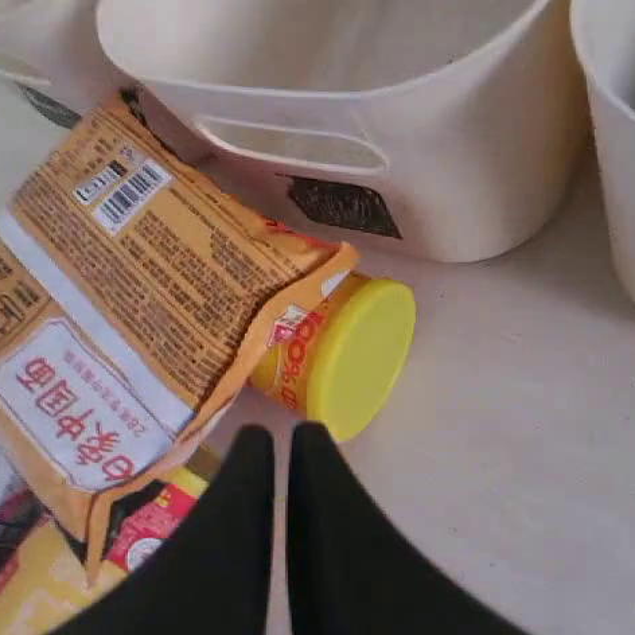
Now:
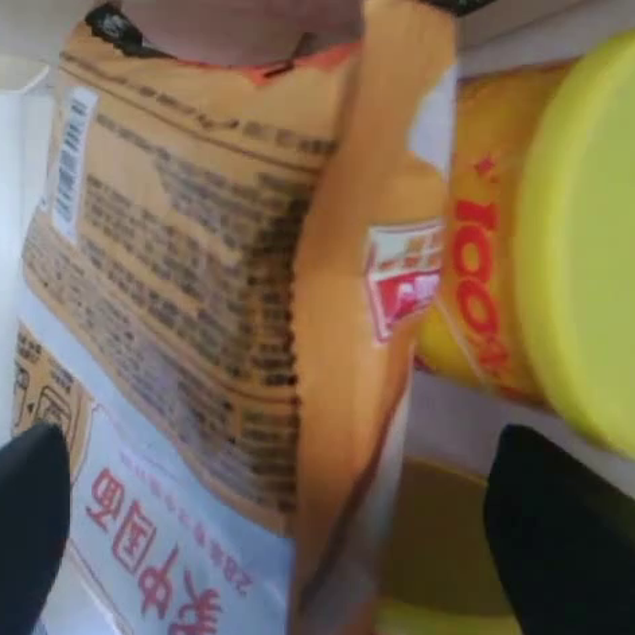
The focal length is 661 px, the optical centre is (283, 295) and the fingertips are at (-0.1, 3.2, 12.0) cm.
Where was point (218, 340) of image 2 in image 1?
[212, 319]
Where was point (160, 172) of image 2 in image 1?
[213, 239]
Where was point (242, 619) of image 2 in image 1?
[133, 447]
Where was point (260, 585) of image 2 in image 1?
[152, 433]
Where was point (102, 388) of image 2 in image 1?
[84, 313]
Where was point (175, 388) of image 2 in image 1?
[166, 329]
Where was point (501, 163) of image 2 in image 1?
[331, 303]
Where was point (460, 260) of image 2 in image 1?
[299, 330]
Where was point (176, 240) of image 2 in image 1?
[205, 270]
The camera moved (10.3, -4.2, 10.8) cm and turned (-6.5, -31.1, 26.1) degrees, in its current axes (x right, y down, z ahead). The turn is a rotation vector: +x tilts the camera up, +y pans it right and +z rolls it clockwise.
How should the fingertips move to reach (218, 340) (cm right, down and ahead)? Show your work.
Match in image 1: (212, 319)
Lens distortion: small
With the camera's turn undone = (212, 319) rotated by (6.5, 31.1, -26.1) degrees = (579, 187)
Parallax in x = 579 - 218 = 361 px
Pixels from centre = 579 - 283 = 296 px
Depth = (focal length · move right - pixels from centre · move ahead) / parallax = (661 · 10.3 - 296 · 10.8) / 361 = (6808.3 - 3196.8) / 361 = 3611.5 / 361 = 10.0 cm
Right of the camera = (x - centre x) · depth / focal length = (218 - 283) · 10.0 / 661 = -1.0 cm
Down from the camera = (y - centre y) · depth / focal length = (340 - 295) · 10.0 / 661 = 0.7 cm
Offset = (right, down, depth) - fingertips = (-1.0, 0.7, 10.0) - (-0.1, 3.2, 12.0) = (-0.9, -2.5, -2.0) cm
Would the fingertips close on that exact spot? no
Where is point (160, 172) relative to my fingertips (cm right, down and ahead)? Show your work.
Match in image 1: (213, 239)
Lens distortion: small
With the camera's turn undone = (213, 239) rotated by (6.5, 31.1, -26.1) degrees = (541, 108)
Parallax in x = 541 - 160 = 381 px
Pixels from centre = 541 - 283 = 258 px
Depth = (focal length · move right - pixels from centre · move ahead) / parallax = (661 · 10.3 - 258 · 10.8) / 381 = (6808.3 - 2786.4) / 381 = 4021.9 / 381 = 10.6 cm
Right of the camera = (x - centre x) · depth / focal length = (160 - 283) · 10.6 / 661 = -2.0 cm
Down from the camera = (y - centre y) · depth / focal length = (172 - 295) · 10.6 / 661 = -2.0 cm
Offset = (right, down, depth) - fingertips = (-2.0, -2.0, 10.6) - (-0.1, 3.2, 12.0) = (-1.9, -5.2, -1.4) cm
Would the fingertips close on that exact spot? no
